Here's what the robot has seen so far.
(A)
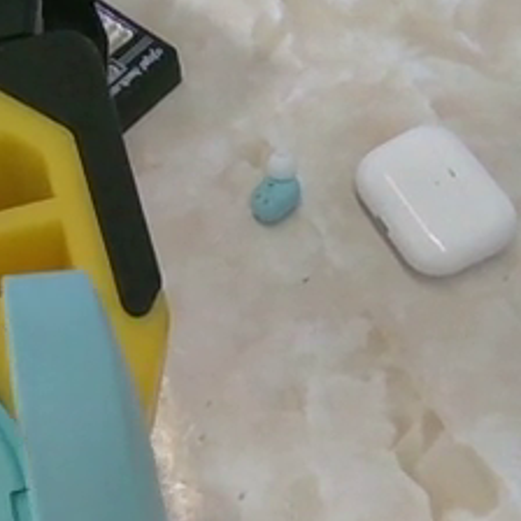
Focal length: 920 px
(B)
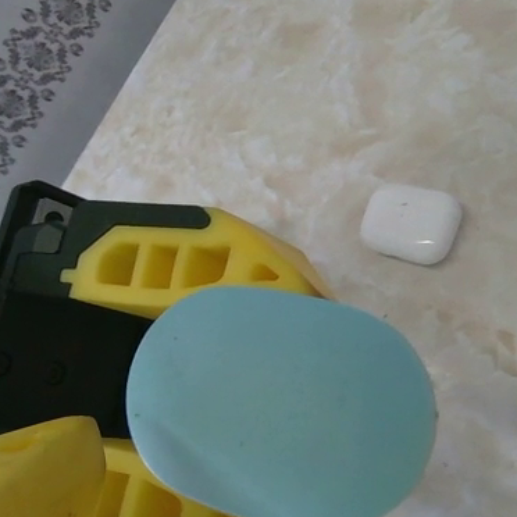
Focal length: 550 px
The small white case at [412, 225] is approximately 5.7 centimeters in width.
